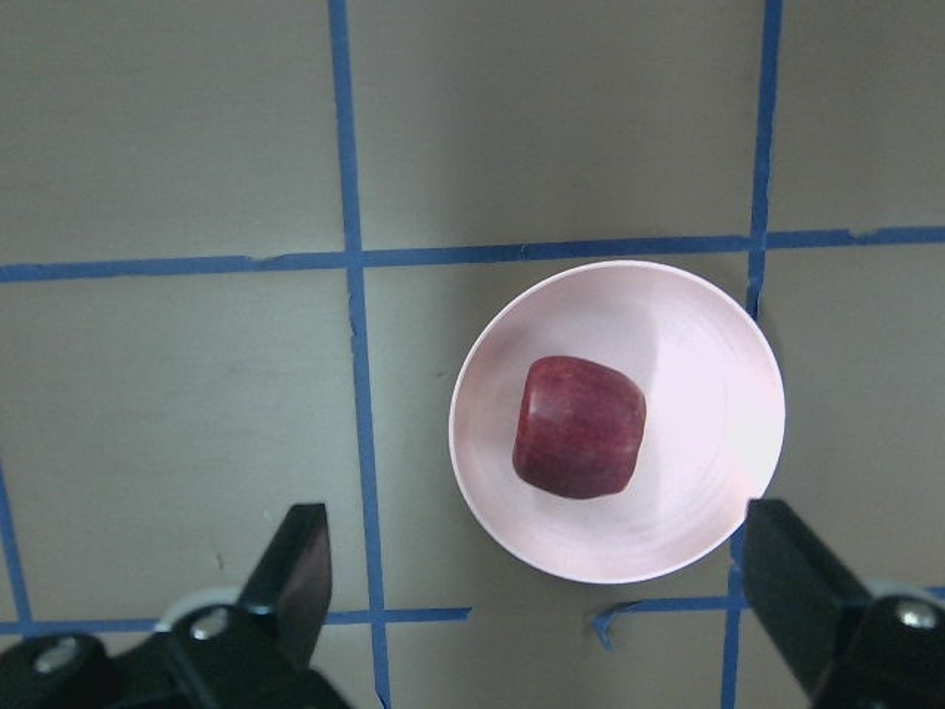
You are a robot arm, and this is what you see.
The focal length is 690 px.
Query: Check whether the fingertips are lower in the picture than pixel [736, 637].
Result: No.
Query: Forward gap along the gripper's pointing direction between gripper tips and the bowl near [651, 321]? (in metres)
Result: 0.262 metres.
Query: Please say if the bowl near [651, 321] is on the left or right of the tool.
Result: Right.
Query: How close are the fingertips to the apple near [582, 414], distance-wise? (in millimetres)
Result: 200 millimetres.
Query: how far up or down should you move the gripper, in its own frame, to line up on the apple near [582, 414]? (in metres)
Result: Down by 0.034 metres.
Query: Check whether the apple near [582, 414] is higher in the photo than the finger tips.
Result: Yes.
